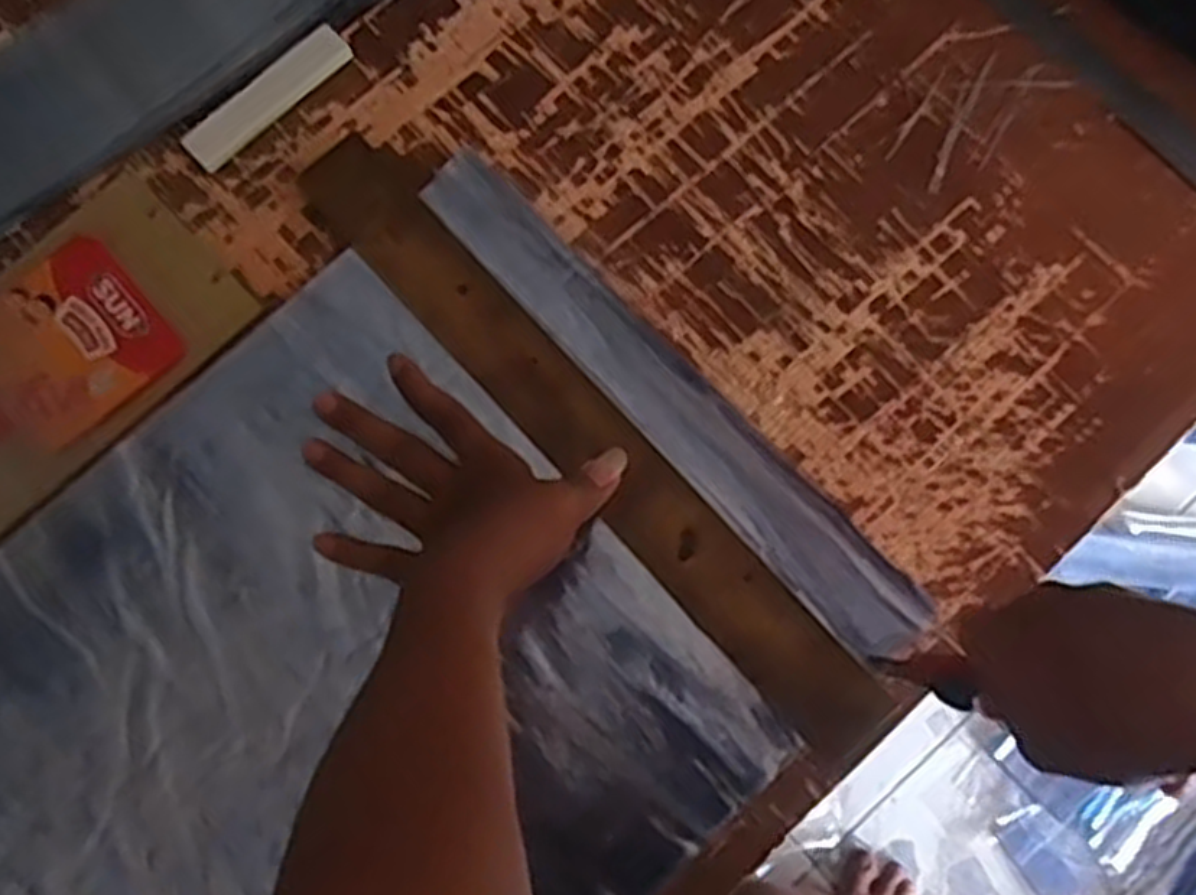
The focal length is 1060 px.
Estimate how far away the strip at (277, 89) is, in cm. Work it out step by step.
Edge pixels: (193, 158), (341, 37)
Real size ~ 11.5 cm
Size in the image = sqrt((341 - 193)**2 + (158 - 37)**2) = 191 px
Depth = focal length * real size / size in the image = 1060 * 11.5 / 191 = 63.8 cm
